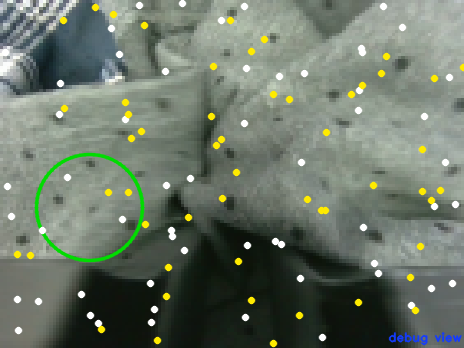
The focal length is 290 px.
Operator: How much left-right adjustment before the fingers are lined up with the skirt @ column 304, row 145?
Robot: Right 1.0 inches.
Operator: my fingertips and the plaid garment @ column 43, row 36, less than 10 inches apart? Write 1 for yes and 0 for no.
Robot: 1
